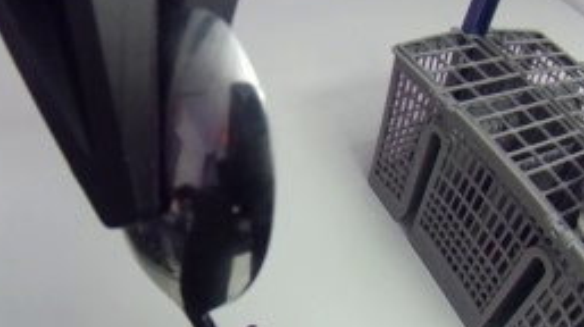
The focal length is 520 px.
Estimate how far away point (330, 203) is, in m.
0.380
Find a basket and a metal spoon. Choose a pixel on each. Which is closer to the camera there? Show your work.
Basket: pixel (507, 121), depth ≈ 26.6 cm
Metal spoon: pixel (198, 246), depth ≈ 7.2 cm
Compare the depths: 7.2 < 26.6
Answer: metal spoon
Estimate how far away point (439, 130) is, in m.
0.287
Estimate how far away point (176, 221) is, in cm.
7.1
